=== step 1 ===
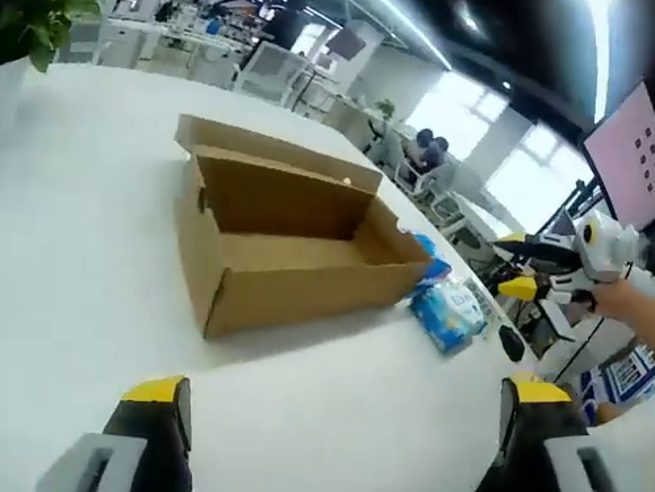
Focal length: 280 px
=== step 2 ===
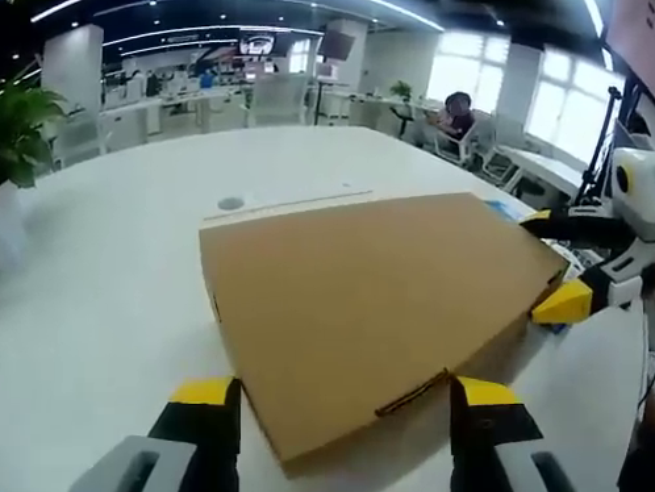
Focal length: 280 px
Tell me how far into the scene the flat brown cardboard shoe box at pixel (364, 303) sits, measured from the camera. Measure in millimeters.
141

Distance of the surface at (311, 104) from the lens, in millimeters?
3571

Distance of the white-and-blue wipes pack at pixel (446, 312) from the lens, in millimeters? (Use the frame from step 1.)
372

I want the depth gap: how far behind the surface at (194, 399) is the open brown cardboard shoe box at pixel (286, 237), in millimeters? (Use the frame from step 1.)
214

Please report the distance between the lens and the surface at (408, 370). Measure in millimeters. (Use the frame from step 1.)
311

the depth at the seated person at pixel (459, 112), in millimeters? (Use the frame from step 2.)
2524

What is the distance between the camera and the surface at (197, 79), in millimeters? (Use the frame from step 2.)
4151

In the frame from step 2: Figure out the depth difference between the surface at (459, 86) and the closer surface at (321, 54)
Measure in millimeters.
1272

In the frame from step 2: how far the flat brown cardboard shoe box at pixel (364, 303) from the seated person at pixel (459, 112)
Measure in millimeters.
3141

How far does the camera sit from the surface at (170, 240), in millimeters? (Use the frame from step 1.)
270

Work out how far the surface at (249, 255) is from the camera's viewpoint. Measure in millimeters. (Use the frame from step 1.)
317

